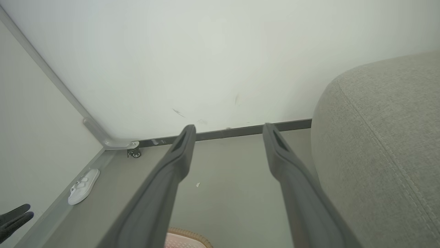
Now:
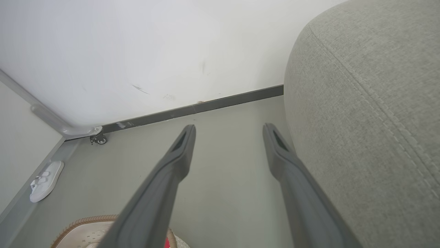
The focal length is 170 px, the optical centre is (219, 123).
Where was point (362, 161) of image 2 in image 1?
[379, 199]
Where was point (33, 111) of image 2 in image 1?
[84, 123]
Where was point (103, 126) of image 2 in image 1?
[139, 141]
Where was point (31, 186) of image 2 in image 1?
[71, 189]
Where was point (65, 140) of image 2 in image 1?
[104, 151]
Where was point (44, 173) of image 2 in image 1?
[83, 179]
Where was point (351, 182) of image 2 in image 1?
[371, 214]
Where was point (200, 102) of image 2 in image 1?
[228, 128]
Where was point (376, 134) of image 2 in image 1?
[390, 179]
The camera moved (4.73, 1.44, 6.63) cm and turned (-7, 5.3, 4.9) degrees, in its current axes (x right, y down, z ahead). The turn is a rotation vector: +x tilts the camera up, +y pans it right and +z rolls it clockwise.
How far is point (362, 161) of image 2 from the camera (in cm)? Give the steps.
Match in image 1: (379, 199)
Lens distortion: too large to triangulate
Depth ≈ 13.3 cm
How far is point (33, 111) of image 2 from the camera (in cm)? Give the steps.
Match in image 1: (84, 123)
Lens distortion: too large to triangulate
Depth ≈ 64.3 cm
